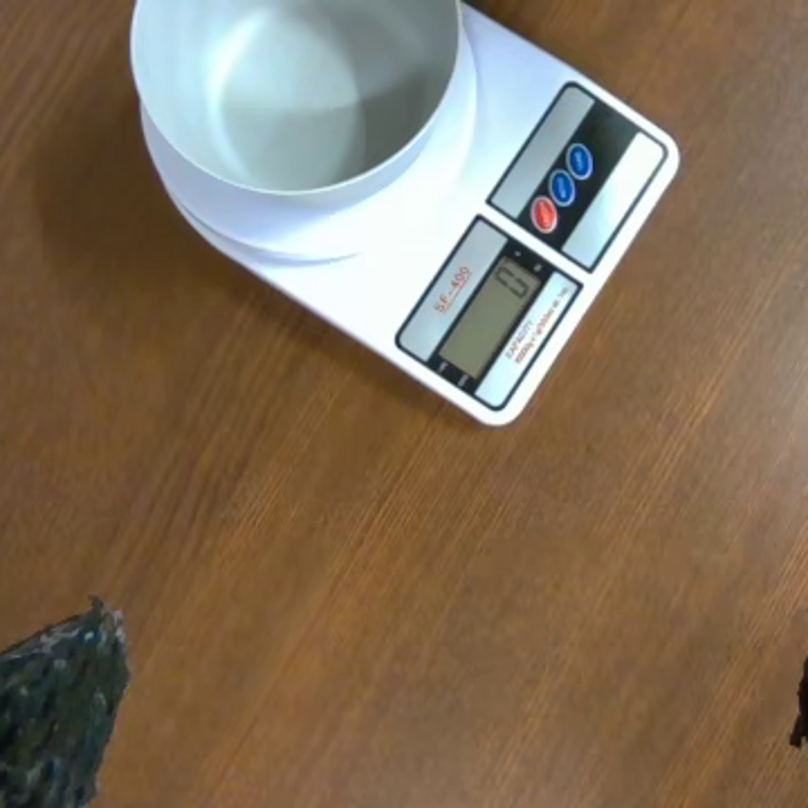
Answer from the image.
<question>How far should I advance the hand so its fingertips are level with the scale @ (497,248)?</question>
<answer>24.3 centimeters.</answer>
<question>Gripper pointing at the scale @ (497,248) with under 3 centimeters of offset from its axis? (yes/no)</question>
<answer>Yes.</answer>
